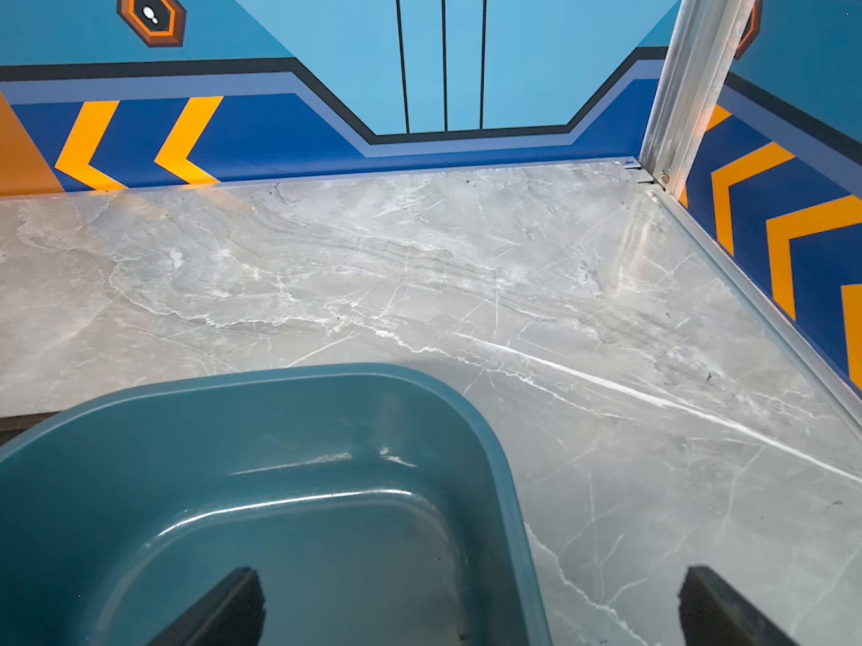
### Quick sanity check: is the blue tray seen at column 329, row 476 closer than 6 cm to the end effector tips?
no

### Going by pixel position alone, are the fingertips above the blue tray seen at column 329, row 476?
no

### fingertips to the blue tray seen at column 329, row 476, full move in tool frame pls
5.7 cm left; 4.1 cm down; 7.7 cm forward

